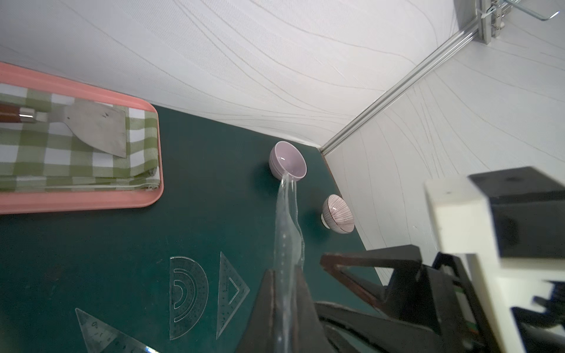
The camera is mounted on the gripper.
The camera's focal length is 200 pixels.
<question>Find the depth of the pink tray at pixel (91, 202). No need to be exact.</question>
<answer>The camera is 0.28 meters from the pink tray at pixel (91, 202).</answer>
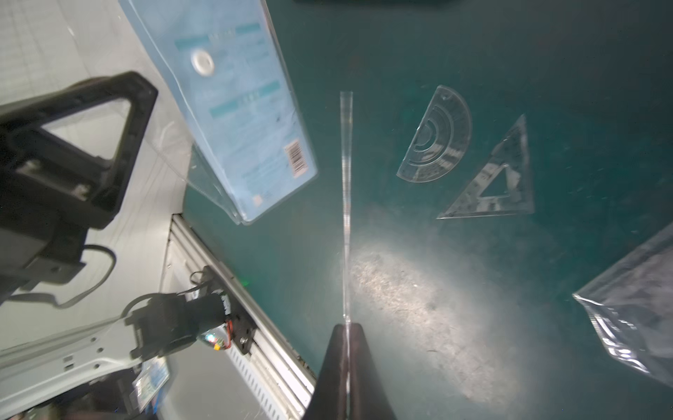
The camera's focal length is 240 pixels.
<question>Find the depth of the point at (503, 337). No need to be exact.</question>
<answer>The camera is 0.23 meters from the point at (503, 337).</answer>
